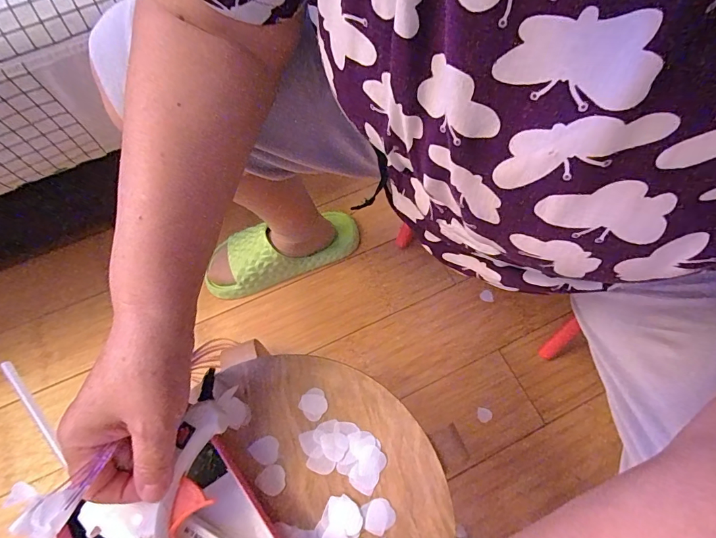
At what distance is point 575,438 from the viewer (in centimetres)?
58.4

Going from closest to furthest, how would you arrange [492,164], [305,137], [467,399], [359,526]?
[492,164] → [359,526] → [305,137] → [467,399]

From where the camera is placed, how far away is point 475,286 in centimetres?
70.2

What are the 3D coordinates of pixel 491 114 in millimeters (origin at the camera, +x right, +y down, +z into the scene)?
(59, -69, 182)

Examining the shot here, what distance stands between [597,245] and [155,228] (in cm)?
24.5

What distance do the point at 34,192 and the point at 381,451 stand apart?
0.577 m

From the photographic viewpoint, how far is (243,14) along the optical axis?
25.0cm

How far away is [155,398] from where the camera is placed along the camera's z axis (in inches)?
9.39

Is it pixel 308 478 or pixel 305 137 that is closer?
pixel 308 478

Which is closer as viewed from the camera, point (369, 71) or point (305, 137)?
point (369, 71)

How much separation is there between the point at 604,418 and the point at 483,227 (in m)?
0.511

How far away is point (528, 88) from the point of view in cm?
17.0

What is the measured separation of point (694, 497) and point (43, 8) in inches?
24.95

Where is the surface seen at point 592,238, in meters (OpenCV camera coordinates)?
(0.108, -0.014, 0.189)

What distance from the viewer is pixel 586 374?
2.026 feet

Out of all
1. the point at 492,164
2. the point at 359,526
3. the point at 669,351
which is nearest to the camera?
the point at 492,164

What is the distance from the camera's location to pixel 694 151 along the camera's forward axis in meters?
0.143

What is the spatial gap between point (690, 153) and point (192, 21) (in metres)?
0.265

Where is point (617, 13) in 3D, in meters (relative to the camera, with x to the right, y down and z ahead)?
(0.087, -0.086, 0.137)

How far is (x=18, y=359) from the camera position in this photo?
0.641 m

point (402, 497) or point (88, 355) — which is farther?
point (88, 355)

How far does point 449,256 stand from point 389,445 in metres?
0.167

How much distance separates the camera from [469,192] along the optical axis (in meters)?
0.210
